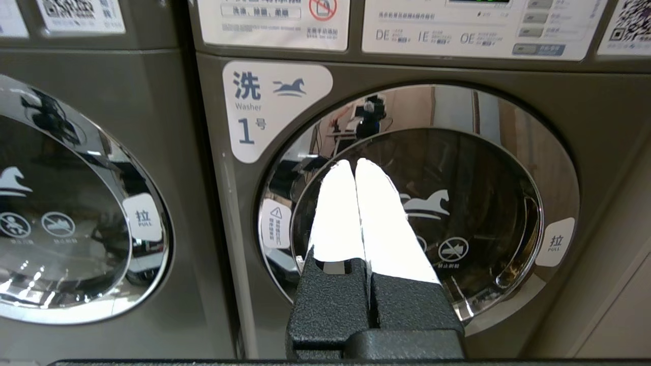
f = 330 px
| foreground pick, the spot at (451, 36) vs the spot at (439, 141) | the spot at (451, 36) |
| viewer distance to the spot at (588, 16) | 39 centimetres |
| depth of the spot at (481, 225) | 56 centimetres |
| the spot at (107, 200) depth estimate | 57 centimetres |
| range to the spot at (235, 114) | 47 centimetres |
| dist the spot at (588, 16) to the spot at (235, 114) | 46 centimetres |
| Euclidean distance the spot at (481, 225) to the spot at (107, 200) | 65 centimetres |
